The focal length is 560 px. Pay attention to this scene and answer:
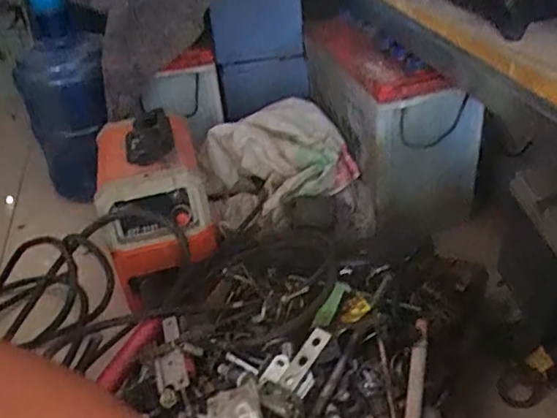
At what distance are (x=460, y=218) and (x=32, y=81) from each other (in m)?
0.723

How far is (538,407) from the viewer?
0.625 metres

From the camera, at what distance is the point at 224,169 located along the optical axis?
2.915 ft

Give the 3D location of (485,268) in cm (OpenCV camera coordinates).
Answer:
(29.2, 8.4, 79.2)

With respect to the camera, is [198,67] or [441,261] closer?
[441,261]

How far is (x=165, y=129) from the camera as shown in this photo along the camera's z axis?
0.776 metres

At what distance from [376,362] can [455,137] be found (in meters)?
0.350

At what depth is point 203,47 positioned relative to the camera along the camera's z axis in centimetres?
81.5

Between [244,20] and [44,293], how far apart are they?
20.38 inches

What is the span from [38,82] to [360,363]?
2.200 ft

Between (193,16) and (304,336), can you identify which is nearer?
(304,336)

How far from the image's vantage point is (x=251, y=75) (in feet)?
2.954

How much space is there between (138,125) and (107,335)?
284 mm

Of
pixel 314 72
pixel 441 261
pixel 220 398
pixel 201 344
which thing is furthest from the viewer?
pixel 314 72

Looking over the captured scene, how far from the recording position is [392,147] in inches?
30.37

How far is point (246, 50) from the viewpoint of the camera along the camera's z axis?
86.8cm

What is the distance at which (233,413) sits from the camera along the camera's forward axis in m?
0.553

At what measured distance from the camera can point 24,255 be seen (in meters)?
0.804

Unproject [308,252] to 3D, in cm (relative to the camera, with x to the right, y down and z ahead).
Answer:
(3.9, 5.8, 74.9)

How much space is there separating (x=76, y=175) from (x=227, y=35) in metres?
0.468

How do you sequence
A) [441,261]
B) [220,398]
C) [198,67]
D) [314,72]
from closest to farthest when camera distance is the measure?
1. [220,398]
2. [441,261]
3. [198,67]
4. [314,72]

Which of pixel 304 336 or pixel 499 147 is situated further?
pixel 499 147

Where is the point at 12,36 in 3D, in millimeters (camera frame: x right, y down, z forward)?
(-409, -266, 865)
